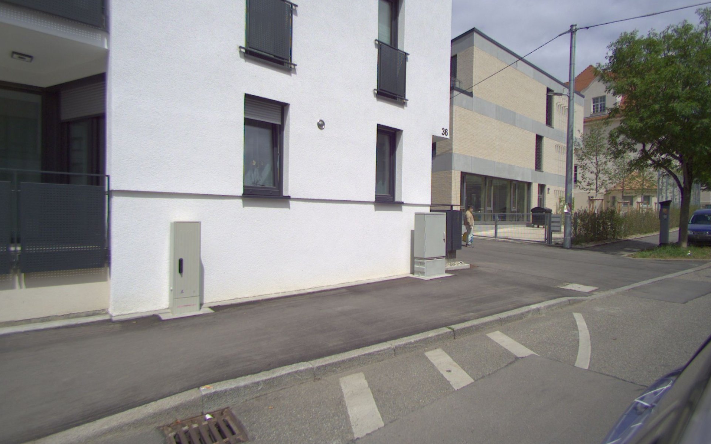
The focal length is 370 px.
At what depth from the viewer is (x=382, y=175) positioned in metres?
8.29

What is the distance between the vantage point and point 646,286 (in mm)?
7852

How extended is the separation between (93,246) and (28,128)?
293 centimetres

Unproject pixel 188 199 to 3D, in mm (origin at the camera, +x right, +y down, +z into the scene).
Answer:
(-2417, -315, 5306)

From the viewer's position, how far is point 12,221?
4.12 meters

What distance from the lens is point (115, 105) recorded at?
15.3ft

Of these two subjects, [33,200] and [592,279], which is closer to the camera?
[33,200]

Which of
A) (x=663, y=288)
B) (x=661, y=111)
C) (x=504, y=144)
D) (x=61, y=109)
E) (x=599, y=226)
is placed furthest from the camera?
(x=504, y=144)

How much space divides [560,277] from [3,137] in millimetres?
11056

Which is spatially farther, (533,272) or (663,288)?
(533,272)

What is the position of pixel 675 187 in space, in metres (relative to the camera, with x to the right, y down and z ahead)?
(24.46, -2.53, 28.50)

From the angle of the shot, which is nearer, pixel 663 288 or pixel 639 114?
pixel 663 288

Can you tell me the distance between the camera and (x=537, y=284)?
771 cm

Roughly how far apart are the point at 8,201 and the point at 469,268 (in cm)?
877

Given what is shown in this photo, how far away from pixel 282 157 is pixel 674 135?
1479cm

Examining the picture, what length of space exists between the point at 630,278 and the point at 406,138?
609 cm

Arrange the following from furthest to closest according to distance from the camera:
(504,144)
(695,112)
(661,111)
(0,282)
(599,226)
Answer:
1. (504,144)
2. (599,226)
3. (695,112)
4. (661,111)
5. (0,282)

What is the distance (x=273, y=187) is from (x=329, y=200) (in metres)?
1.11

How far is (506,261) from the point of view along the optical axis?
1106 cm

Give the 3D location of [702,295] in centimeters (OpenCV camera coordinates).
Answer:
(650, 133, 702)

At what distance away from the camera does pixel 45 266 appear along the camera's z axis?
4326mm

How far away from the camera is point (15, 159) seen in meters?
5.81

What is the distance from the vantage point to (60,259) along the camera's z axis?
443cm
